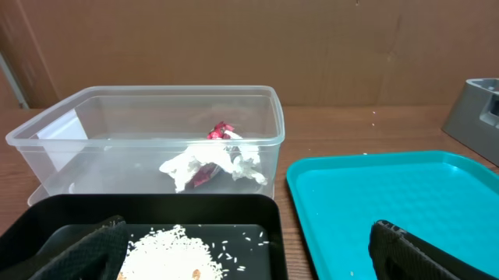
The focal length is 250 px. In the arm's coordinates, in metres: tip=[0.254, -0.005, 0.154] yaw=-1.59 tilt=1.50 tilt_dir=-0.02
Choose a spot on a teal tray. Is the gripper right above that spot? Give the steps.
Teal tray: at (429, 190)
Where the gripper would land: below the picture
Error right in the picture ≈ 0.255 m
Error up in the picture ≈ 0.206 m
Picture right, in the arm's axes = (cos(yaw), sin(yaw)) = (cos(-1.59), sin(-1.59)) = (-0.019, -1.000)
Picture up, in the arm's axes = (-sin(yaw), cos(yaw)) = (1.000, -0.019)
Move = error right * picture right + error up * picture up = 0.255 * (-0.019, -1.000) + 0.206 * (1.000, -0.019) = (0.201, -0.259) m
Target = tip + move = (0.254, -0.005) + (0.201, -0.259) = (0.455, -0.264) m
Distance to move = sqrt(0.201^2 + (-0.259)^2) = 0.328 m
Lined up (within 0.02 m)? 0.328 >= 0.02, so no
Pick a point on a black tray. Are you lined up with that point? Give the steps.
Black tray: at (217, 217)
Where the gripper would land: below the picture
Error right in the picture ≈ -0.037 m
Error up in the picture ≈ 0.146 m
Picture right, in the arm's axes = (cos(yaw), sin(yaw)) = (cos(-1.59), sin(-1.59)) = (-0.019, -1.000)
Picture up, in the arm's axes = (-sin(yaw), cos(yaw)) = (1.000, -0.019)
Move = error right * picture right + error up * picture up = -0.037 * (-0.019, -1.000) + 0.146 * (1.000, -0.019) = (0.147, 0.034) m
Target = tip + move = (0.254, -0.005) + (0.147, 0.034) = (0.401, 0.029) m
Distance to move = sqrt(0.147^2 + 0.034^2) = 0.151 m
Lined up (within 0.02 m)? 0.151 >= 0.02, so no
